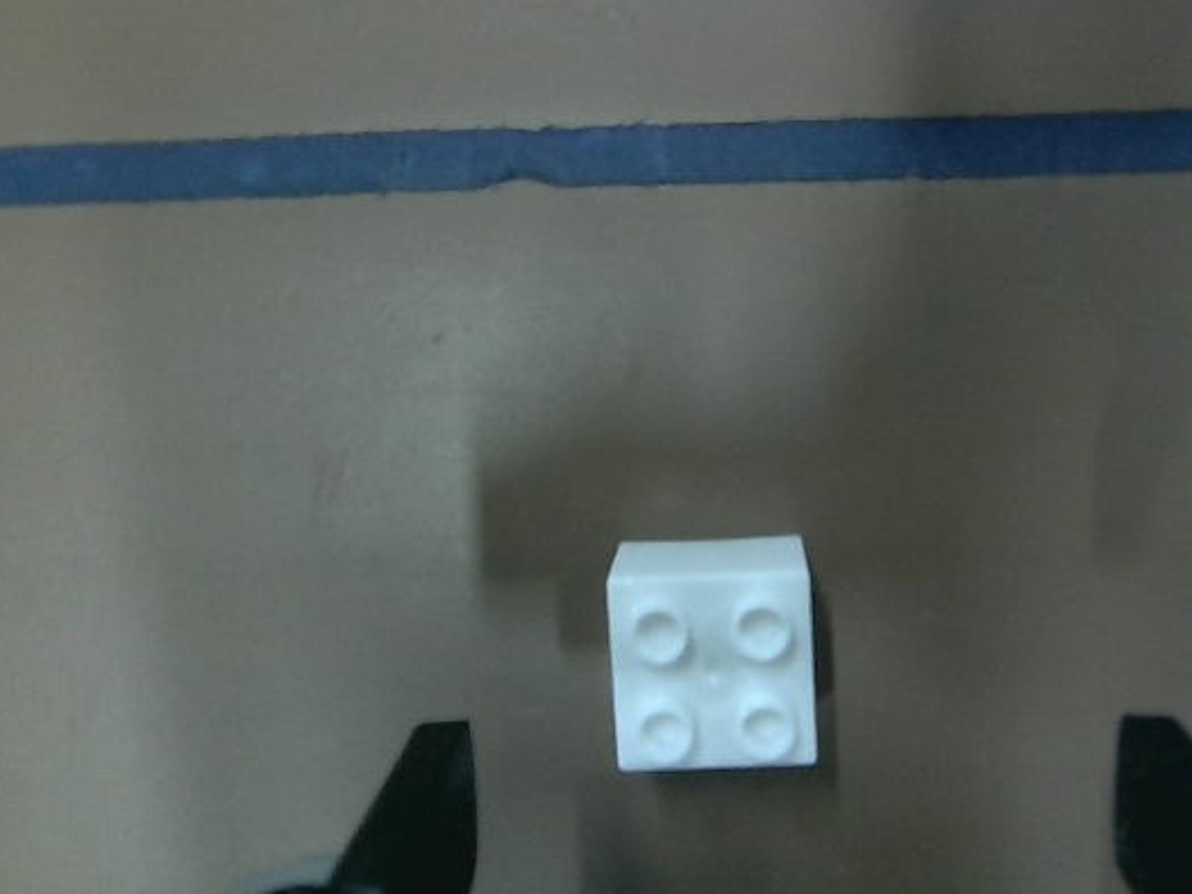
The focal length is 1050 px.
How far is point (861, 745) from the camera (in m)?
0.179
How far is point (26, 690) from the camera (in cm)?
18.3
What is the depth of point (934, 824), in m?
0.180
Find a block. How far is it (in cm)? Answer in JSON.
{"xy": [709, 620], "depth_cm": 15.9}
